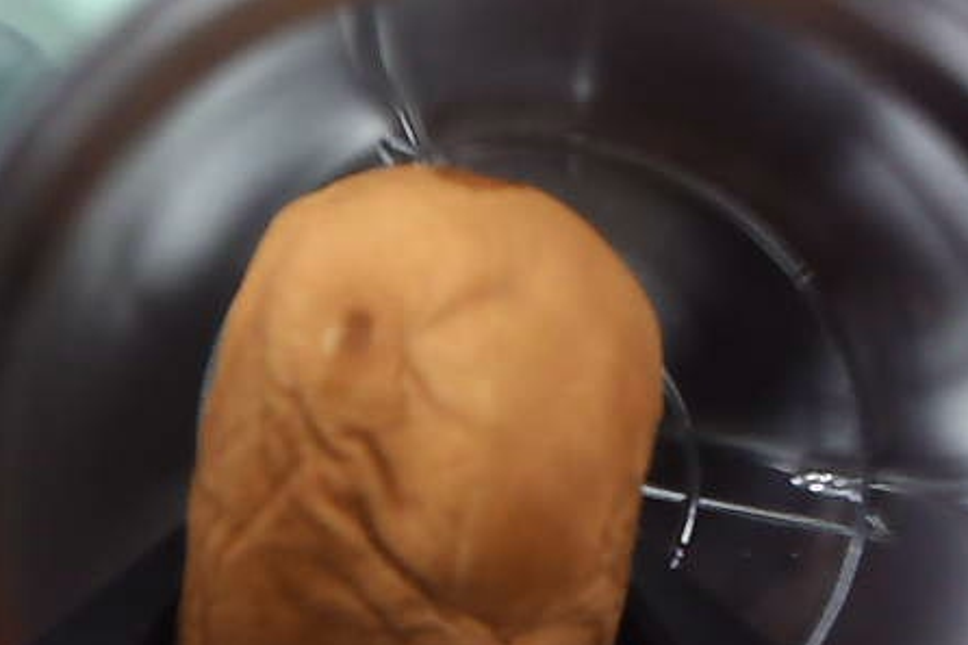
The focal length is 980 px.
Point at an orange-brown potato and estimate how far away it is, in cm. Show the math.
Position in the image: (435, 407)
Opposite edges: (196, 482), (629, 546)
Apparent size = sqrt((629 - 196)**2 + (546 - 482)**2) = 438 px
Actual size ~ 4.1 cm
Distance from the camera = focal length * actual size / apparent size = 980 * 4.1 / 438 = 9.2 cm
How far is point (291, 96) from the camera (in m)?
0.145
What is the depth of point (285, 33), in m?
0.137
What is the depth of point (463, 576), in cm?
8.3
